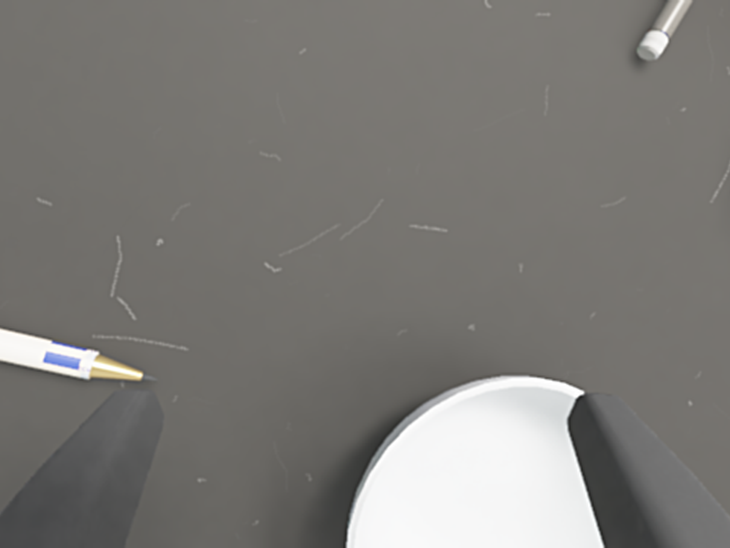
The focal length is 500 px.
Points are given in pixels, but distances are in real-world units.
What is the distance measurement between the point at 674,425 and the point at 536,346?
4.09 inches

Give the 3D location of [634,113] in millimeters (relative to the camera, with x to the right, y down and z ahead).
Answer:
(130, -77, 242)

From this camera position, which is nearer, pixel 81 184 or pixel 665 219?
pixel 81 184

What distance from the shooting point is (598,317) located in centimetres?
25.7

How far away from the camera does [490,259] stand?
23.7 cm

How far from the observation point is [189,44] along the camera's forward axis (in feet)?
0.627

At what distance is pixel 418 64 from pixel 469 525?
8.74 inches

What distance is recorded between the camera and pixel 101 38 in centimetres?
18.4

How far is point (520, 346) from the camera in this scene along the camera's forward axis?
9.78 inches

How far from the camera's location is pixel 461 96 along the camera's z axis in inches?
8.67

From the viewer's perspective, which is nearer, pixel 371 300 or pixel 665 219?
pixel 371 300

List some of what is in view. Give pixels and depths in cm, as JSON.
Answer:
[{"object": "bowl", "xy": [478, 474], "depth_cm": 25.0}]

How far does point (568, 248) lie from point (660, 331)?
0.246 ft

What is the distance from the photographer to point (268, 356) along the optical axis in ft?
0.717

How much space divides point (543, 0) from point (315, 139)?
0.392 feet

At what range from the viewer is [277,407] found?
0.223 m

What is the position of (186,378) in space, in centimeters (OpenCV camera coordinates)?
(-7.6, 4.4, 21.2)

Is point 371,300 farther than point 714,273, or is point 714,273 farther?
point 714,273
